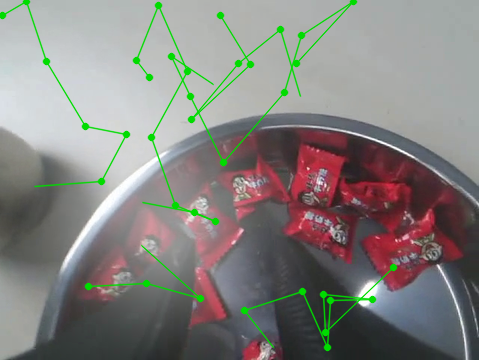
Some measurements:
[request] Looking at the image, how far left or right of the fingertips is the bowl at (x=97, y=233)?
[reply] left by 6.6cm
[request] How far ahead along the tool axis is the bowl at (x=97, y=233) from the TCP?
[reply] 5.3cm
